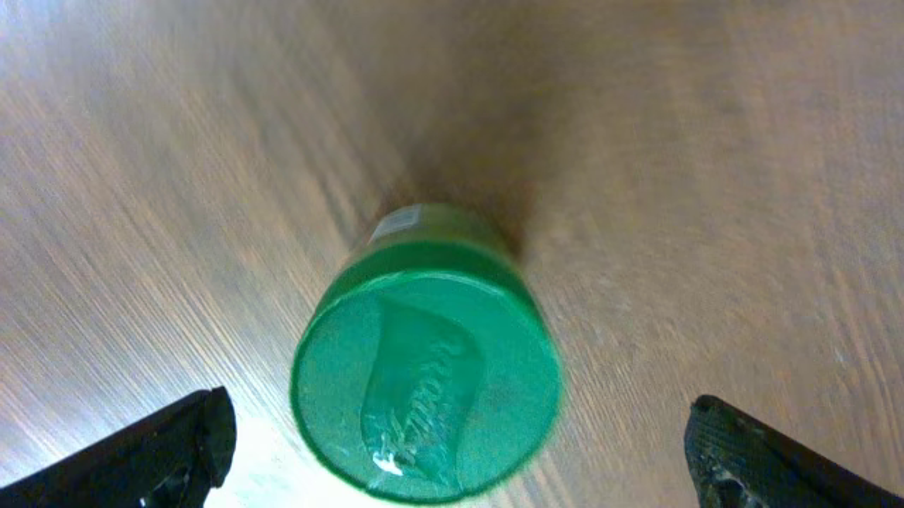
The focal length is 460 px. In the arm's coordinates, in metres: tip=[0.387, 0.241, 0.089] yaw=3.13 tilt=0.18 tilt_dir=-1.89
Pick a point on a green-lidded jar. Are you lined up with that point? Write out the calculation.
Green-lidded jar: pixel (425, 388)
Going straight down, the gripper lands at: (444, 384)
Gap right in the picture ≈ -0.004 m
Gap up in the picture ≈ -0.001 m
Picture right, in the arm's axes = (cos(yaw), sin(yaw)) = (cos(3.13), sin(3.13)) = (-1.000, 0.012)
Picture up, in the arm's axes = (-sin(yaw), cos(yaw)) = (-0.012, -1.000)
Move = gap right * picture right + gap up * picture up = -0.004 * (-1.000, 0.012) + (-0.001) * (-0.012, -1.000) = (0.004, 0.001) m
New position = tip + move = (0.387, 0.241) + (0.004, 0.001) = (0.391, 0.242) m
Length of the move = sqrt(0.004^2 + 0.001^2) = 0.004 m
Lined up (within 0.02 m)? 0.004 < 0.02, so yes
